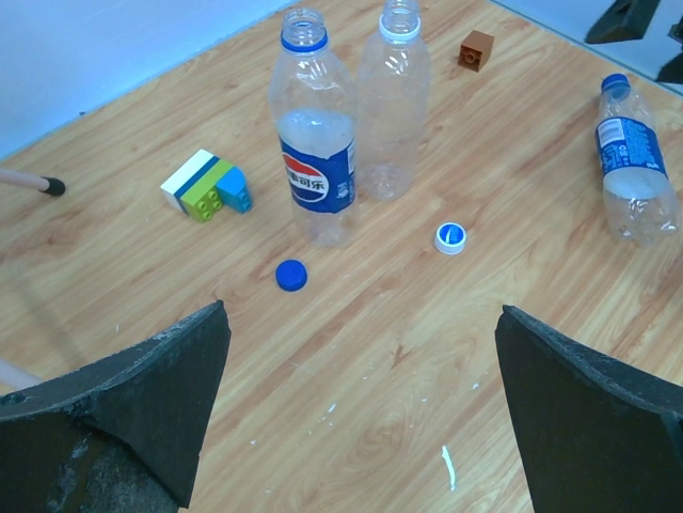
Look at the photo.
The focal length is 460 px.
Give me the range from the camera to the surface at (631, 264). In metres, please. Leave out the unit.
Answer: 0.45
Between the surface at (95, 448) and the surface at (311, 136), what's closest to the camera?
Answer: surface at (95, 448)
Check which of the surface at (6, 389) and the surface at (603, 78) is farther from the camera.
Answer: surface at (603, 78)
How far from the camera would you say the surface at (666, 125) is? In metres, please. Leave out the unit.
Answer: 0.54
